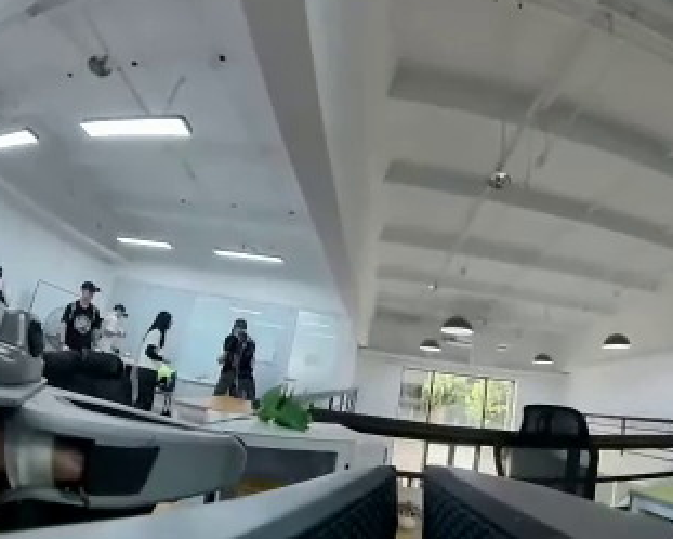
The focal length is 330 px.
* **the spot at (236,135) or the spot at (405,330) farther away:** The spot at (405,330)
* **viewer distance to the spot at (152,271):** 6.3 metres
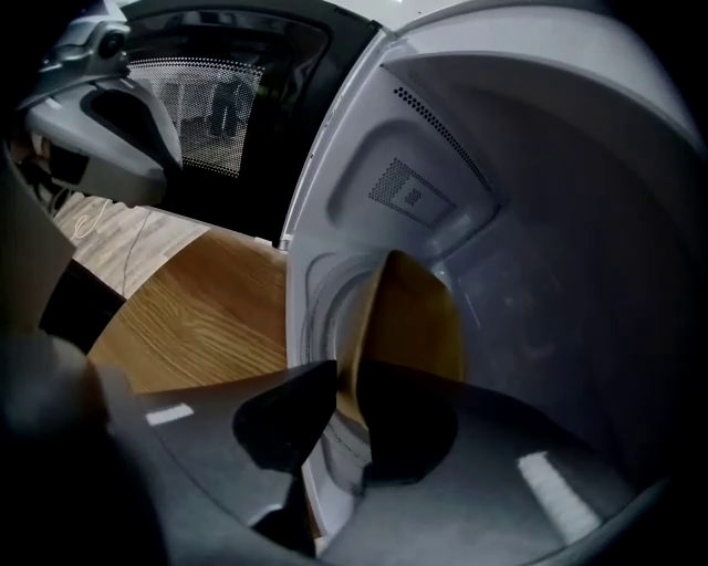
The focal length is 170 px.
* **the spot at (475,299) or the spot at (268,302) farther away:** The spot at (475,299)
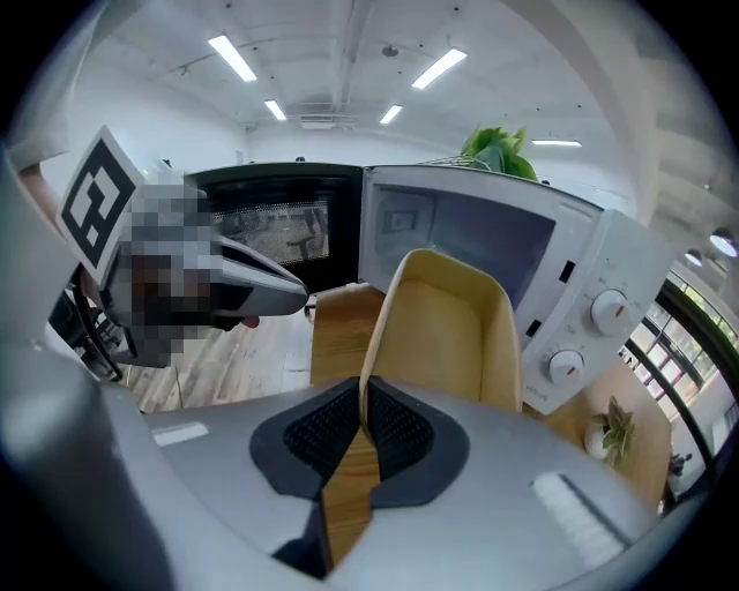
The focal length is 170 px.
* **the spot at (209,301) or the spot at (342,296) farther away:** The spot at (342,296)
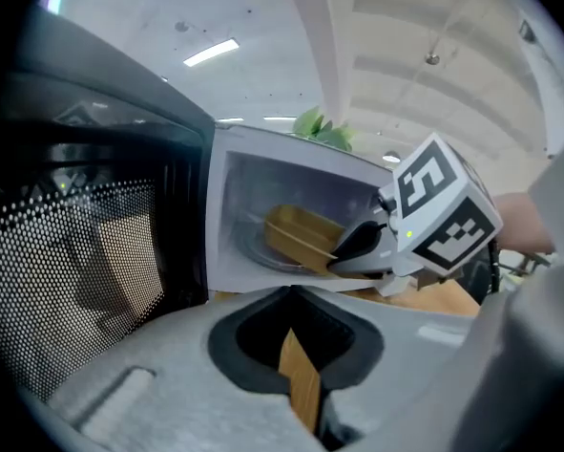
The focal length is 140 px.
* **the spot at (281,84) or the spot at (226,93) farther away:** The spot at (226,93)
